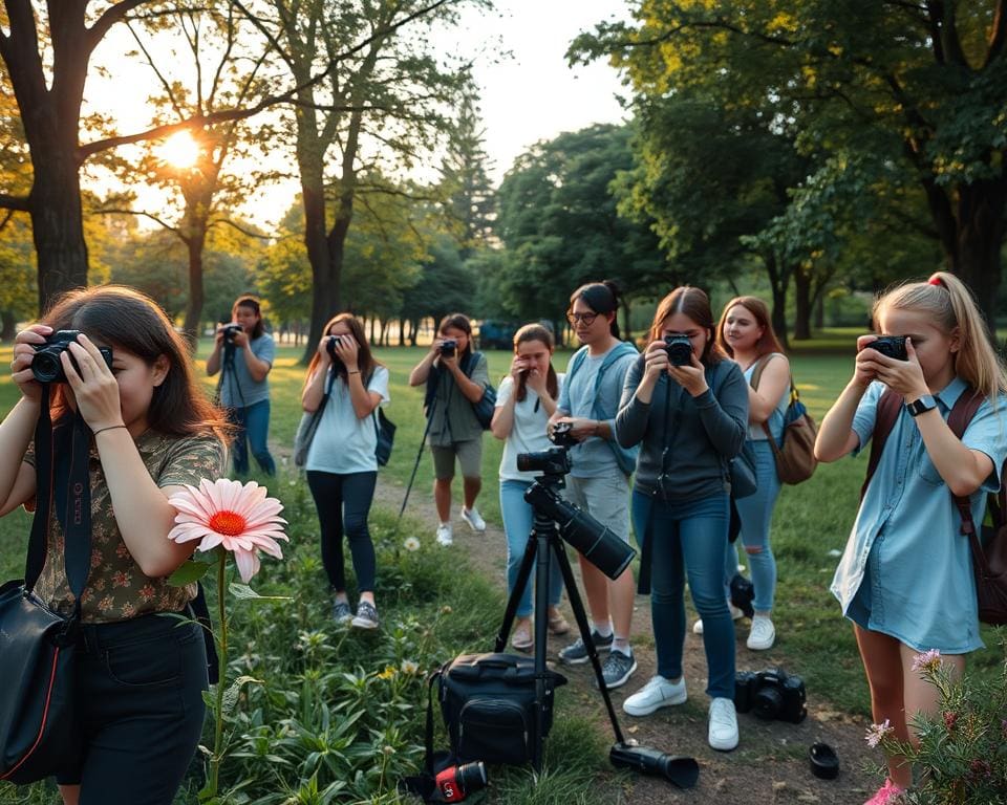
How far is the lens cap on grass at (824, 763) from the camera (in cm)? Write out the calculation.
Endpoints: (824, 742), (824, 780)
Actual size: about 16.3 cm
Apparent size = 780 - 742 = 38 px
Focal length: about 750 px
Depth = focal length * actual size / apparent size = 750 * 16.3 / 38 = 321.7 cm
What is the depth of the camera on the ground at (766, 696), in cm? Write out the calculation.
Endpoints: (735, 697), (806, 697)
Actual size: about 35.2 cm
Apparent size = 806 - 735 = 71 px
Depth = focal length * actual size / apparent size = 750 * 35.2 / 71 = 371.8 cm
